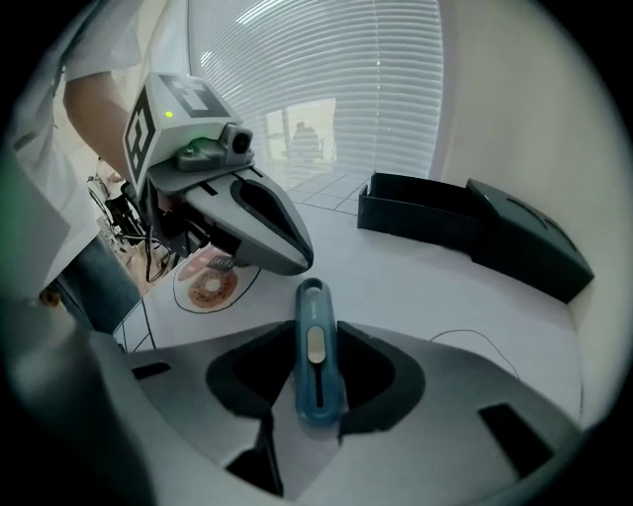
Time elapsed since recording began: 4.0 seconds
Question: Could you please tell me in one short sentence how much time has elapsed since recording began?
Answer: 4.0 seconds have elapsed since recording began.

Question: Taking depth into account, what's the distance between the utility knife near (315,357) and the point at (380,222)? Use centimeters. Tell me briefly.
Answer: They're about 16.2 cm apart.

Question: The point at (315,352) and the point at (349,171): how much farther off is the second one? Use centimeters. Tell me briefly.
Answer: It's 31.9 cm deeper.

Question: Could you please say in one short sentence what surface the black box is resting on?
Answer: The black box is resting on a white table.

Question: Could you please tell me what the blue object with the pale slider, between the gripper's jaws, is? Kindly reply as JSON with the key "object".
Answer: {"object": "utility knife"}

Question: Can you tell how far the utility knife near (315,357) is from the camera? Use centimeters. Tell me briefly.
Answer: Close to 8.7 cm.

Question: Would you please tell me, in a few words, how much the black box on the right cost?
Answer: Sorry, the photo can't show that.

